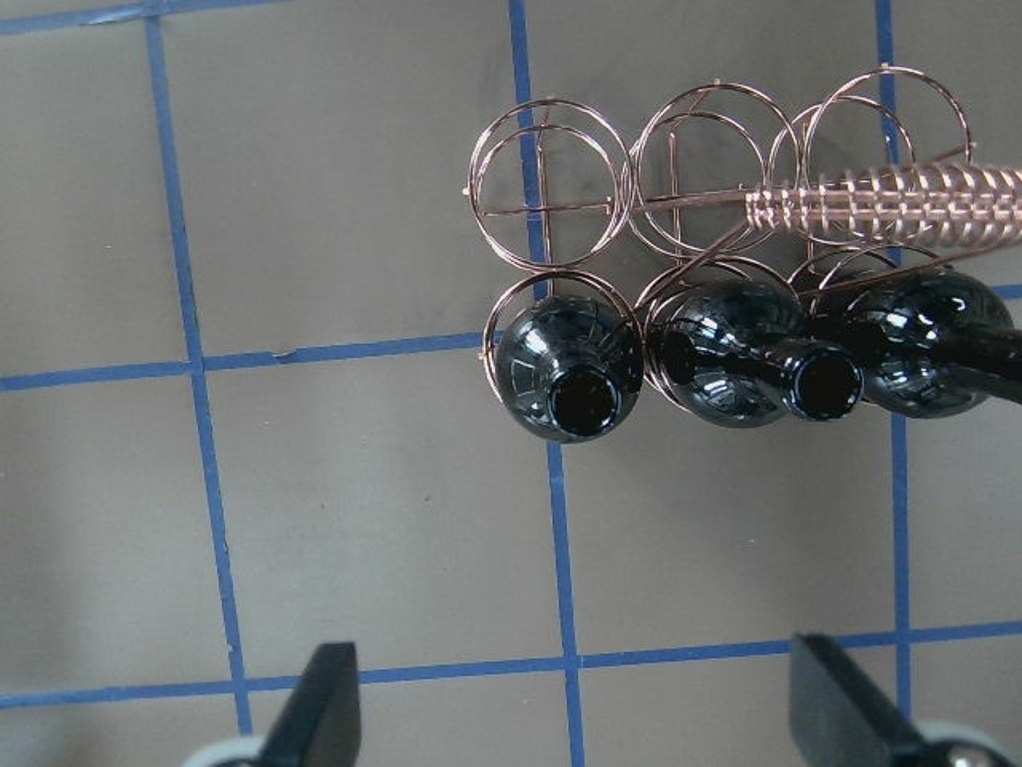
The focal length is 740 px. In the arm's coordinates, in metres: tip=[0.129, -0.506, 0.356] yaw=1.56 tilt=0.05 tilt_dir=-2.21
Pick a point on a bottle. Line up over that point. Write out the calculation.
Bottle: pixel (572, 379)
Spot straight below the gripper: (552, 432)
Error right in the image ≈ 0.004 m
Error up in the image ≈ 0.054 m
Image right, in the arm's axes = (cos(yaw), sin(yaw)) = (cos(1.56), sin(1.56)) = (0.011, 1.000)
Image up, in the arm's axes = (-sin(yaw), cos(yaw)) = (-1.000, 0.011)
Move = error right × image right + error up × image up = 0.004 × (0.011, 1.000) + 0.054 × (-1.000, 0.011) = (-0.054, 0.005) m
Target = tip + move = (0.129, -0.506) + (-0.054, 0.005) = (0.075, -0.501) m
Length of the move = √((-0.054)² + 0.005²) = 0.054 m
Already lined up (within 0.02 m)? 0.054 ≥ 0.02, so no
